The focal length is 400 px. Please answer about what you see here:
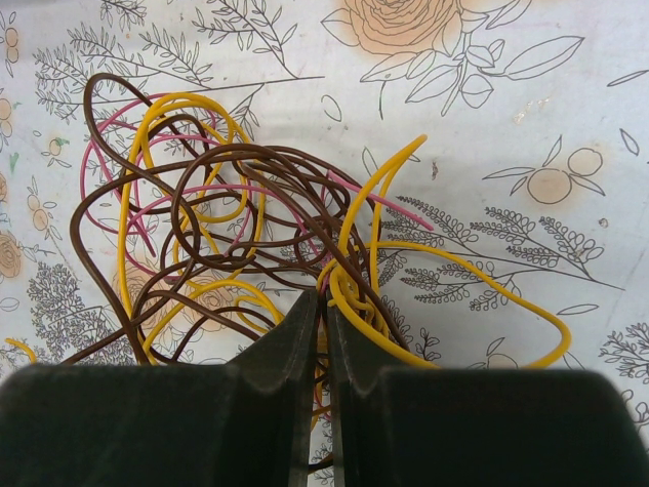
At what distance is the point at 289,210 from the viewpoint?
154mm

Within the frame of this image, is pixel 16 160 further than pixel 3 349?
No

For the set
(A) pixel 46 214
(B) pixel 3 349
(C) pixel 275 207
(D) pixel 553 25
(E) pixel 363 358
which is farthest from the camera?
(B) pixel 3 349

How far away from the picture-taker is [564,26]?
0.364 feet

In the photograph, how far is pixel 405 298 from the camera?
0.465 ft

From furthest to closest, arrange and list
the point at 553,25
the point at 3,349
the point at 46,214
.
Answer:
the point at 3,349
the point at 46,214
the point at 553,25

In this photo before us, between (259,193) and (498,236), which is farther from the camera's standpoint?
(259,193)

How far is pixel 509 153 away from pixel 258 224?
0.09 meters

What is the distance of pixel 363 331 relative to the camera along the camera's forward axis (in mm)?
101

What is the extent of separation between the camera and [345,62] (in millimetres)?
137

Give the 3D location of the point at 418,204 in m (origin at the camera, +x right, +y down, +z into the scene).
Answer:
(0.031, -0.013, 0.135)

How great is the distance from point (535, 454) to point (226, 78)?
6.26 inches

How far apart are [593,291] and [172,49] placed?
0.18 meters

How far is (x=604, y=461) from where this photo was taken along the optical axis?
2.9 centimetres

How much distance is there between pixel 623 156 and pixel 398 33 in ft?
0.25

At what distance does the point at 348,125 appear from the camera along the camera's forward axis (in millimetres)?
140

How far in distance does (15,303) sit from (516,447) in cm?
28.8

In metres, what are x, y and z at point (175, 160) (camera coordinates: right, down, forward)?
(-0.064, -0.036, 0.173)

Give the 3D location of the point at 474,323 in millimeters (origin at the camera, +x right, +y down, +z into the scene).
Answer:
(50, 27, 134)

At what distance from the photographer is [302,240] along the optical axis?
14.7 cm

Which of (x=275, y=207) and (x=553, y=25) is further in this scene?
(x=275, y=207)

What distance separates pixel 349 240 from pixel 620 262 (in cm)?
8.0

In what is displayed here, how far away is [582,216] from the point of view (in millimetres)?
116
